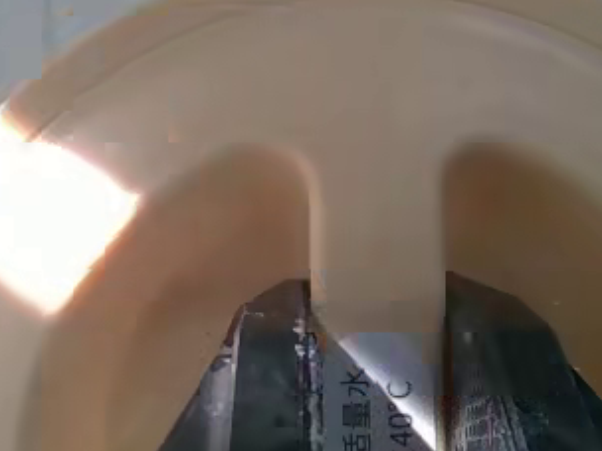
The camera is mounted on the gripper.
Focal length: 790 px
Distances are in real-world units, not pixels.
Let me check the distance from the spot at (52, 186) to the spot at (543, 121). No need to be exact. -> About 0.07 meters.
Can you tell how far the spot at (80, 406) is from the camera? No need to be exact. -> I'd say 0.10 meters.
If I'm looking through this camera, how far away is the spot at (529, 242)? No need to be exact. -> I'd estimate 0.11 meters.
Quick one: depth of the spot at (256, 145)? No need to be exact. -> The depth is 0.10 meters.
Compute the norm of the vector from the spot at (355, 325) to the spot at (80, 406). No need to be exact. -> Roughly 0.04 meters.
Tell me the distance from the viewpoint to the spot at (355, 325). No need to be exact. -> It's roughly 0.09 meters from the lens.
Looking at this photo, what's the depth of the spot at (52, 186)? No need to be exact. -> I'd say 0.10 meters.
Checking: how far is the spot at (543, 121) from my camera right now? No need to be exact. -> Depth: 0.10 meters.
